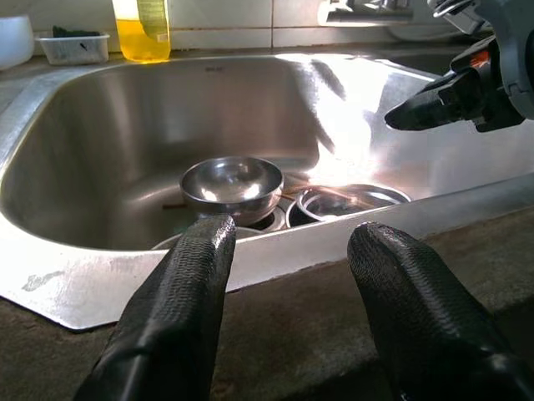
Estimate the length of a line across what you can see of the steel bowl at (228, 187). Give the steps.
Physical span ≈ 14.6 cm
Endpoints: (181, 178), (280, 198)
Span in the image = √((280 - 181)² + (198 - 178)²) = 101 px
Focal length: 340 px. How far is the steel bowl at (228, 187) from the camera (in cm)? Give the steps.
Depth = focal length · physical span / span in the image = 340 · 14.6 / 101 = 49.1 cm
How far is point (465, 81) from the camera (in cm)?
22.9
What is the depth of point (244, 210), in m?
0.459
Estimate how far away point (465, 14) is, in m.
0.211
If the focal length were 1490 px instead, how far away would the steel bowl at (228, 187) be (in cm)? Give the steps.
Depth = focal length · physical span / span in the image = 1490 · 14.6 / 101 = 215.4 cm
